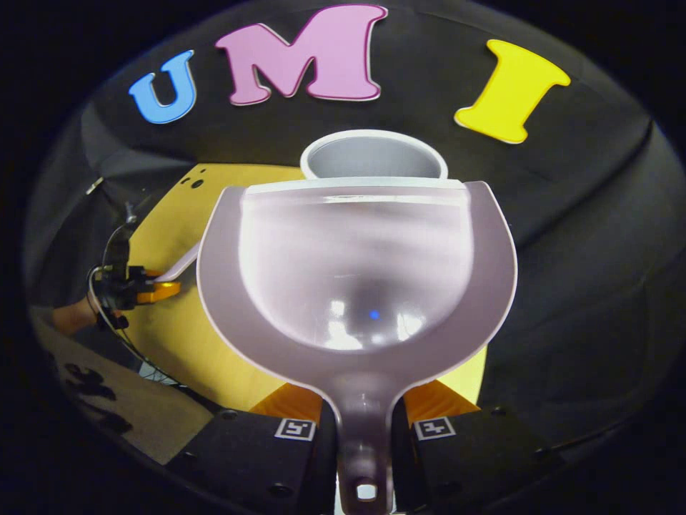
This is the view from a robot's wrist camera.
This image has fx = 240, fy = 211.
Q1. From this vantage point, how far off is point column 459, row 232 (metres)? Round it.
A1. 0.15 metres.

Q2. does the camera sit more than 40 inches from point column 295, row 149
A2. Nope.

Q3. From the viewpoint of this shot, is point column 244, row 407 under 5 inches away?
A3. Nope.

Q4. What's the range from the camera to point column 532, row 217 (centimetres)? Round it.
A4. 52 centimetres.

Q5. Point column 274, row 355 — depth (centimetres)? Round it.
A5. 11 centimetres.

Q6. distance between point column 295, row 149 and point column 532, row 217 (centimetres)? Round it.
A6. 75 centimetres.

